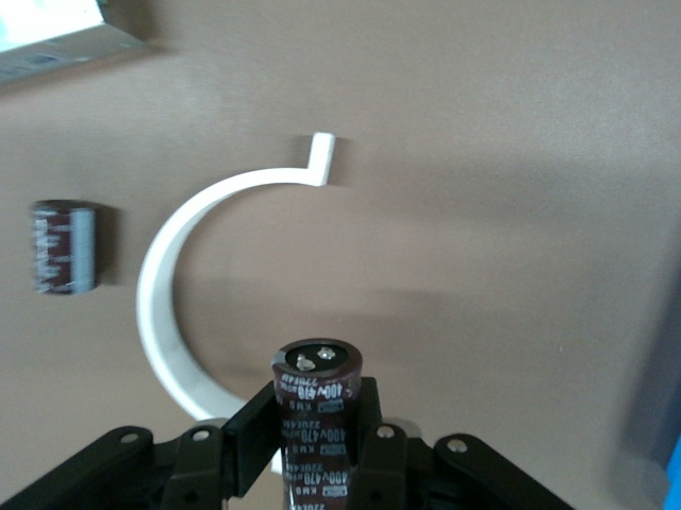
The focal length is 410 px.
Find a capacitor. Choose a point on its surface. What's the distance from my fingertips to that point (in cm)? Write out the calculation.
Where the fingertips would meet: pixel (318, 415), depth ≈ 16.4 cm
Capacitor: pixel (317, 371), depth ≈ 12.8 cm
Forward = object depth − fingertip depth = 12.8 − 16.4 = -3.6 cm
Right of the fingertips ≈ 0.2 cm
Down from the fingertips ≈ -2.8 cm
Straight-line distance = √(forward² + right² + down²) = √((-3.6)² + 0.2² + (-2.8)²) = 4.6 cm
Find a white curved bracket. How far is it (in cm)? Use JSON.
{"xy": [202, 397], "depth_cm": 24.4}
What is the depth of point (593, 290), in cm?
23.9
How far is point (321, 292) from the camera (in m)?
0.24
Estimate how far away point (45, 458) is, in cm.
27.8
